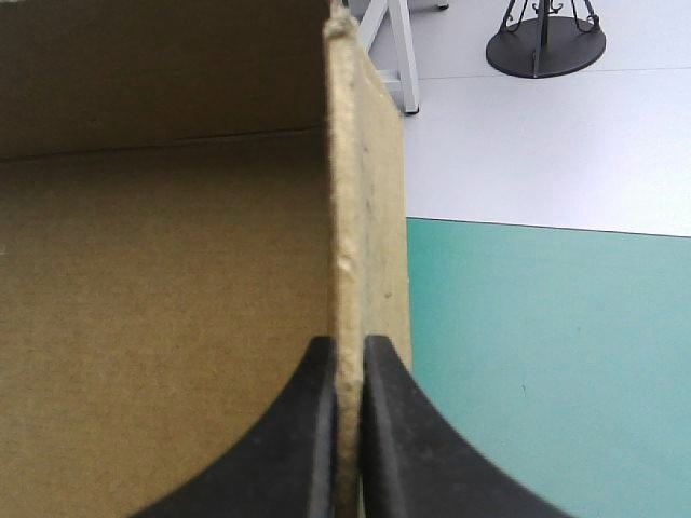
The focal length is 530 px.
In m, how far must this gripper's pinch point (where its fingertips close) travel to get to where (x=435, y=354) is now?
0.47

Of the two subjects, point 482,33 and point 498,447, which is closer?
point 498,447

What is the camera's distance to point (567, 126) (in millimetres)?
2134

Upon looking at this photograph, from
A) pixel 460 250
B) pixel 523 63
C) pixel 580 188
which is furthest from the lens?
pixel 523 63

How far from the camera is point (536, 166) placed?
2006mm

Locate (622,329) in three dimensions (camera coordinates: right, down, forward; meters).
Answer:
(0.279, 0.096, 0.540)

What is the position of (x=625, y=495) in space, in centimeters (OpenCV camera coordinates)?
(22.8, 21.3, 43.6)

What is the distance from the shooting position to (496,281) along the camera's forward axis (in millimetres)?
617

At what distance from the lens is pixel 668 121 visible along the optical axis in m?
2.01

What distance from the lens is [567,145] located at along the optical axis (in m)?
2.05

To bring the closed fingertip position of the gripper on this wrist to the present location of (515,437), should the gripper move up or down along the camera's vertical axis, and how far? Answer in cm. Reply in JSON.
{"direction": "down", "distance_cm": 15.3}

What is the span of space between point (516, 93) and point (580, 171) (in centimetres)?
60.5

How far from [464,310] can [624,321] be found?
158mm

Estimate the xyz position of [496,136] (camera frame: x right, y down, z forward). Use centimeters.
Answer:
(62.2, -40.0, 219.5)

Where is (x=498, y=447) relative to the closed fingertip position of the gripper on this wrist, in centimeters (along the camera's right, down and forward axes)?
(13.7, 16.1, 36.3)

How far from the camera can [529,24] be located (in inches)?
110.50

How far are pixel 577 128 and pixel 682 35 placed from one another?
0.80 m

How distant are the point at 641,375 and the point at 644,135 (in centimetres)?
177.2

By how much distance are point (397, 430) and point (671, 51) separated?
276.3cm

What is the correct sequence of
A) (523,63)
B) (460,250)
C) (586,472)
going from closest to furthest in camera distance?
(586,472)
(460,250)
(523,63)

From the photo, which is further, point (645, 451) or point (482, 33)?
point (482, 33)

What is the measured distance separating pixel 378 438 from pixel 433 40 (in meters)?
3.08

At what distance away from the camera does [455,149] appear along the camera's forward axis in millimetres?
2199

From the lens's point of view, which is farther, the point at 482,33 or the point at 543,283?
the point at 482,33

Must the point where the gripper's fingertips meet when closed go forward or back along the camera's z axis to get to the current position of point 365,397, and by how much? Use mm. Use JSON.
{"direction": "back", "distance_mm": 26}

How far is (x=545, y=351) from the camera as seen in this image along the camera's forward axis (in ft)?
1.78

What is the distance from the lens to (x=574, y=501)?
17.37 inches
